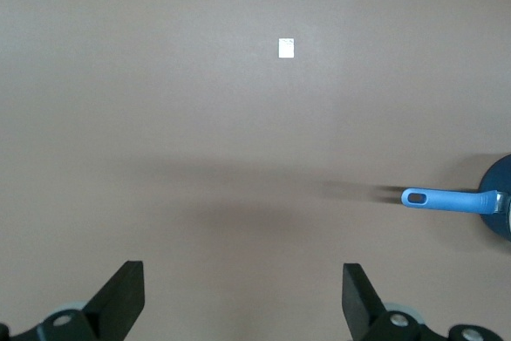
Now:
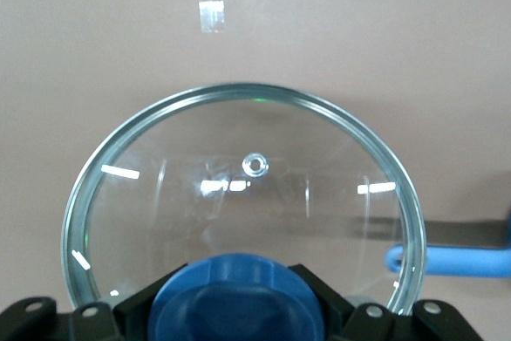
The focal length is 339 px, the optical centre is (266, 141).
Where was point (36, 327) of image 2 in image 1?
on the gripper
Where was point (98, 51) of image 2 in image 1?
[210, 66]
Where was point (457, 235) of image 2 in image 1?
hidden
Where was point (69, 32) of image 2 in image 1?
[193, 54]
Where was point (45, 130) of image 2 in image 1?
[166, 118]
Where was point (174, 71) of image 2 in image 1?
[259, 81]
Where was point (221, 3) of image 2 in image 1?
[292, 40]
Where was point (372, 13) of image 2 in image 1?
[386, 49]
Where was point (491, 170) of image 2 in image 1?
[465, 153]
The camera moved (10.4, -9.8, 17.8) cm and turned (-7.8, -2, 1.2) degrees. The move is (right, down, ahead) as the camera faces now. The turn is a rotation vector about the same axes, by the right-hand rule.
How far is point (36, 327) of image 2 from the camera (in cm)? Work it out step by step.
Same point in image 1: it moves with the camera, so can't triangulate
Estimated depth ≈ 9.6 cm
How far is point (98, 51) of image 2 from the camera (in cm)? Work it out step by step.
Same point in image 1: (210, 66)
Lens distortion: small
With the camera's turn undone = (210, 66) rotated by (7.8, 2, -1.2) degrees = (218, 17)
Shift in x = 218 - 98 = 120 px
Pixels from centre = 218 - 266 = -48 px
Depth = (focal length × move right - pixels from centre × move ahead) / shift = (339 × 10.4 - (-48) × 17.8) / 120 = (3525.6 - (-854.4)) / 120 = 4380 / 120 = 36.5 cm
